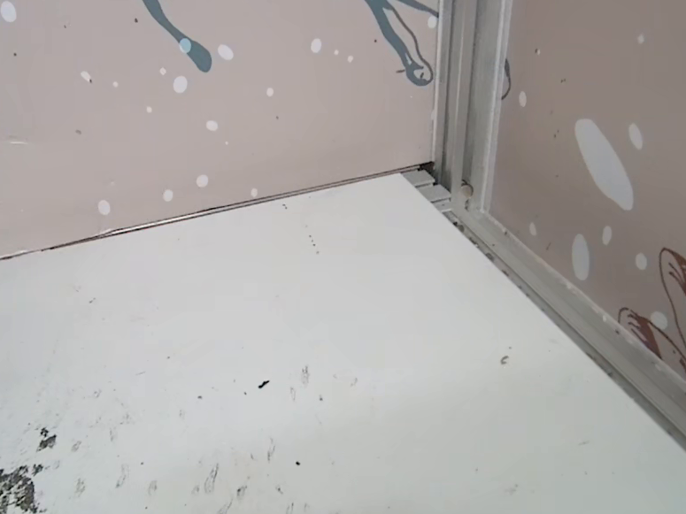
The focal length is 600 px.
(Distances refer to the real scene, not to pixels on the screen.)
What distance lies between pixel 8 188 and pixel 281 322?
0.815ft

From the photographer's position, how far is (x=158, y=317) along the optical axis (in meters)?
0.348

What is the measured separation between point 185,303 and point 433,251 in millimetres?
160

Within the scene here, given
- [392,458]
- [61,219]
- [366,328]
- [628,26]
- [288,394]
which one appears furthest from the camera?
[61,219]

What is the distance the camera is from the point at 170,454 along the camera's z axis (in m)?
0.261

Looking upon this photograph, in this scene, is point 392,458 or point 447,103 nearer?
point 392,458

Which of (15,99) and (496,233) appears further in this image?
(496,233)

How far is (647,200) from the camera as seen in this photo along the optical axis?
363 mm

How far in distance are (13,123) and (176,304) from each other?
7.35 inches

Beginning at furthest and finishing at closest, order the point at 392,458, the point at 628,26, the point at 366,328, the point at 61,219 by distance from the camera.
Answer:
the point at 61,219 → the point at 628,26 → the point at 366,328 → the point at 392,458

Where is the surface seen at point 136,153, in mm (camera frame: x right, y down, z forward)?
(-159, -72, 461)

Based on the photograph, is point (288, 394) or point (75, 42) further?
point (75, 42)

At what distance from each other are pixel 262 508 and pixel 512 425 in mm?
118

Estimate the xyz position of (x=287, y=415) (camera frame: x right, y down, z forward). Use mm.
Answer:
(-27, 72, 279)

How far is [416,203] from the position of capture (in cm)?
45.0

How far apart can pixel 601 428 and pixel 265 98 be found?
329mm

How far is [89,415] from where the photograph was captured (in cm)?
28.2

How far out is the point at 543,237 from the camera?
46.7 centimetres

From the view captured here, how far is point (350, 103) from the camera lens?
1.639 ft

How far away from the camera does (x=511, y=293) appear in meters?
0.354

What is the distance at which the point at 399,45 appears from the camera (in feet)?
1.620

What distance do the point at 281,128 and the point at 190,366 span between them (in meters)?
0.236

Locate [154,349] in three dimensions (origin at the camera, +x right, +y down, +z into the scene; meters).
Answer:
(-0.106, 0.049, 0.323)
